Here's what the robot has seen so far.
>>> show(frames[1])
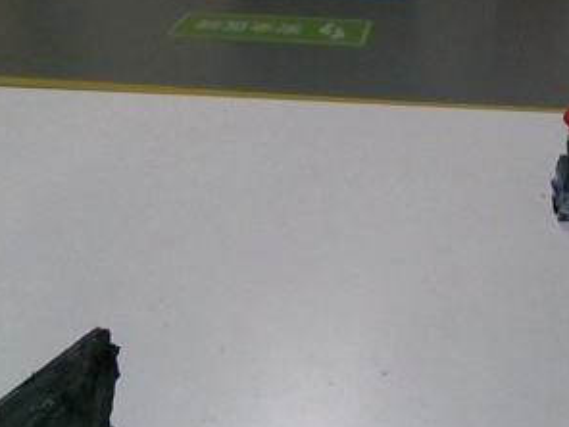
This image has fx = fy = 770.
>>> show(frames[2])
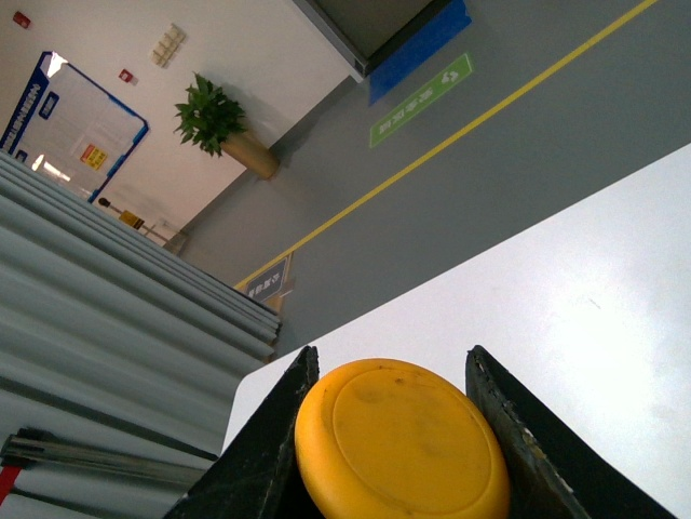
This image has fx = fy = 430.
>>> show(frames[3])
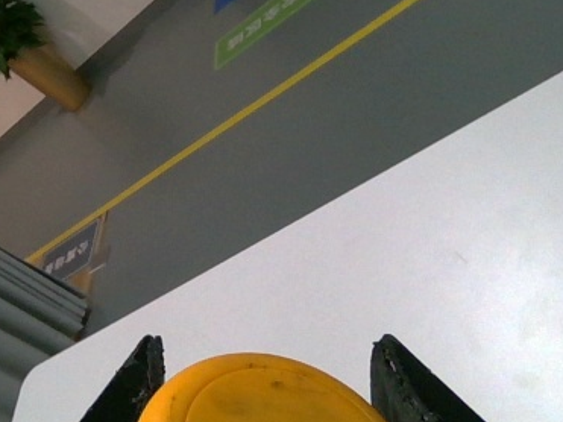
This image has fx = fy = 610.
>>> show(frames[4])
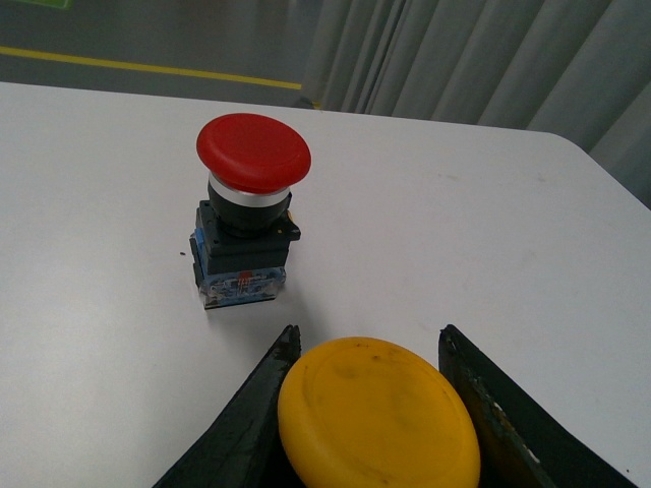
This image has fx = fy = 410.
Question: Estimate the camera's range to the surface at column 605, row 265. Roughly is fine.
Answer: About 28 centimetres

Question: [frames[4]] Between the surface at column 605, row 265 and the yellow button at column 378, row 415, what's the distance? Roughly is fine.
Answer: About 28 centimetres

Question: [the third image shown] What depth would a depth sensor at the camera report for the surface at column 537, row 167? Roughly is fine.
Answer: About 47 centimetres

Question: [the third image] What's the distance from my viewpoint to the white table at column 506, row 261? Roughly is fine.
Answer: About 44 centimetres

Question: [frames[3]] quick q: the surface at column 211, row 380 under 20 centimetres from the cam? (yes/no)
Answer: Yes

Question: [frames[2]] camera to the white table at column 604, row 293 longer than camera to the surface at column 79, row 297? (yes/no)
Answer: No

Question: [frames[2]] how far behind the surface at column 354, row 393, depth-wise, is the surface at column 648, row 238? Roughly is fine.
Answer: About 31 centimetres

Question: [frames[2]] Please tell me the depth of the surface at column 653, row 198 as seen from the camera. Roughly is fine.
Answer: About 40 centimetres

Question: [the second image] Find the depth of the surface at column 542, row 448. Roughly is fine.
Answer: About 7 centimetres

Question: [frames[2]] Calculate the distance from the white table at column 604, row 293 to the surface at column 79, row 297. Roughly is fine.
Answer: About 178 centimetres

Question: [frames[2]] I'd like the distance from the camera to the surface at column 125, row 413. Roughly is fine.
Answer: About 161 centimetres

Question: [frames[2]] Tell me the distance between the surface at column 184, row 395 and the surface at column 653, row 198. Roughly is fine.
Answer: About 179 centimetres

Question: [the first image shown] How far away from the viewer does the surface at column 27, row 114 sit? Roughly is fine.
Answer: About 69 centimetres

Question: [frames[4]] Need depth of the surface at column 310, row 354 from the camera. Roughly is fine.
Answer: About 8 centimetres

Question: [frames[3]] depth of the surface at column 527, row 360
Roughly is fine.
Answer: About 40 centimetres

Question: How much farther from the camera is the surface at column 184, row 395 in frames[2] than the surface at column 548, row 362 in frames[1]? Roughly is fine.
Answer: 138 centimetres

